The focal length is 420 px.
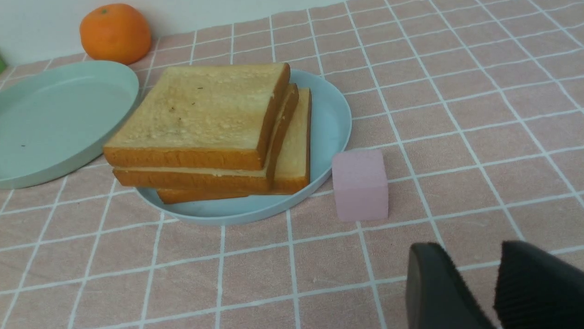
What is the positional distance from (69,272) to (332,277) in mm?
188

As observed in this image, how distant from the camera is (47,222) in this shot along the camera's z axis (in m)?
0.344

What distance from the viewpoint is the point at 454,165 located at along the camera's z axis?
12.29 inches

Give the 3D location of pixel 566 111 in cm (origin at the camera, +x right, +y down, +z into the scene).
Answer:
(21.9, -4.3, 33.3)

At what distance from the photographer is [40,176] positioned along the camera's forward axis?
37.4 centimetres

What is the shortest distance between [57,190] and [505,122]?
0.380m

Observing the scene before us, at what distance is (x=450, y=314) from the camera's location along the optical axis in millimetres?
78

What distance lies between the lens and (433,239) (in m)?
0.271

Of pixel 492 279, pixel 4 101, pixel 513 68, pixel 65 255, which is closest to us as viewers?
pixel 492 279

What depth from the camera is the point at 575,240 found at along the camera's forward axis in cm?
25.3

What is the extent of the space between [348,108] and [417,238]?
13.1cm

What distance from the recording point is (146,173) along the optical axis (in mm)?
297

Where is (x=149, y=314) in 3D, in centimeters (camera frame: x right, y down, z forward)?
(-9.0, 9.5, 26.7)

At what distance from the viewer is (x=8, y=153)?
1.383ft

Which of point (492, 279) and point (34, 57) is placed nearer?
point (492, 279)

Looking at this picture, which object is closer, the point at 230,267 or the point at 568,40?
the point at 230,267

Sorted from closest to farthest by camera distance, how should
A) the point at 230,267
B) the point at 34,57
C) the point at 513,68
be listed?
the point at 230,267 → the point at 513,68 → the point at 34,57

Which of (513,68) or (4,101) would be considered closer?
(513,68)

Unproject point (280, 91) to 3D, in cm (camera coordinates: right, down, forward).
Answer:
(-0.9, -5.6, 32.5)

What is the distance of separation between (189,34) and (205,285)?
1.246ft

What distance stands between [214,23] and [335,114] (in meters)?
0.270

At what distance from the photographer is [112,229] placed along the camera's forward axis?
1.068ft

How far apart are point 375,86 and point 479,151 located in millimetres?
124
